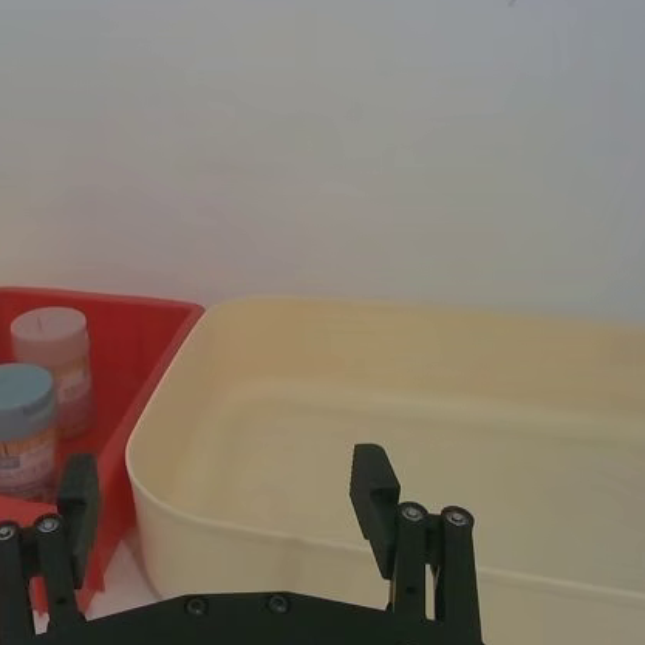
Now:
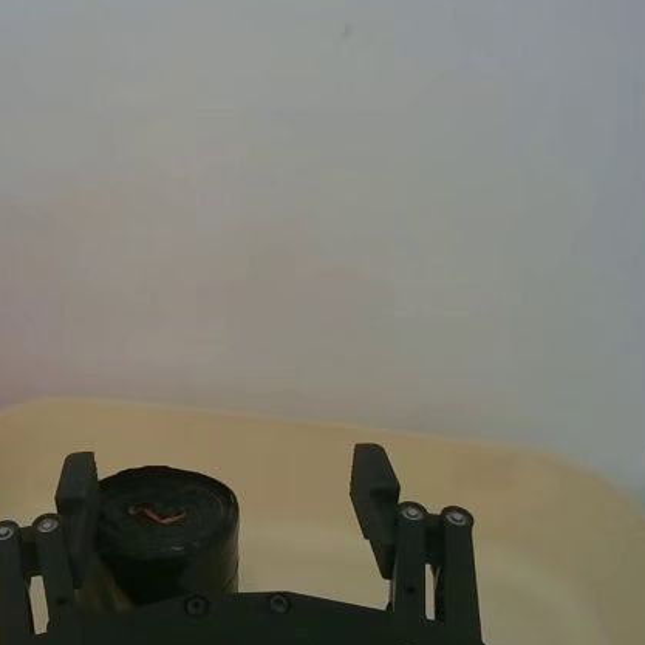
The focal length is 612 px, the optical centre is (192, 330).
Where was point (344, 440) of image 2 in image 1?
[510, 329]
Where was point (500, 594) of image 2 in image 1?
out of view
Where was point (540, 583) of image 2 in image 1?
out of view
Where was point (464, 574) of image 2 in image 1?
on the gripper
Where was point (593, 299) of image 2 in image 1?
out of view
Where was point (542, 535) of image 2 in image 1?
out of view
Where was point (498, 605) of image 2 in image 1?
out of view
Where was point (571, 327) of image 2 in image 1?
out of view
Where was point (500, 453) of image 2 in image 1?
out of view
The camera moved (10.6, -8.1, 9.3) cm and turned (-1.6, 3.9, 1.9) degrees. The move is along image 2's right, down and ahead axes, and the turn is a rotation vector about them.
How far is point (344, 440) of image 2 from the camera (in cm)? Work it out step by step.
Same point in image 1: (510, 329)
Lens distortion: small
With the camera's turn undone = (510, 329) rotated by (1.6, -3.9, -1.9) degrees = (459, 303)
Disparity in y = 303 − 440 = -137 px
Pixels from centre = 303 − 330 = -27 px
Depth = (focal length × move down − pixels from centre × move ahead) / disparity = (612 × (-8.1) − (-27) × 9.3) / (-137) = (-4957.2 − (-251.1)) / (-137) = -4706.1 / (-137) = 34.4 cm
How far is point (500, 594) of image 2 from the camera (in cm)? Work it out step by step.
Same point in image 1: out of view, so can't triangulate
Depth ≈ 31.5 cm
